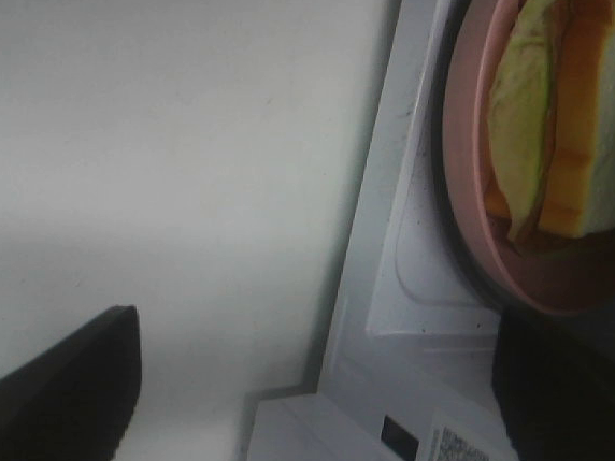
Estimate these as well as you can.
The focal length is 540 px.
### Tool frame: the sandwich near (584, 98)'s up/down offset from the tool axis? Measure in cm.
Up 3 cm.

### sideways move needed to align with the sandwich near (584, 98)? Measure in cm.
Right 13 cm.

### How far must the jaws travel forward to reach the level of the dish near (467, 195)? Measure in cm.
13 cm.

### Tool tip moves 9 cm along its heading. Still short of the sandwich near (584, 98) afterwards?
Yes.

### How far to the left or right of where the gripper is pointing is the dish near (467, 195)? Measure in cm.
Right 7 cm.

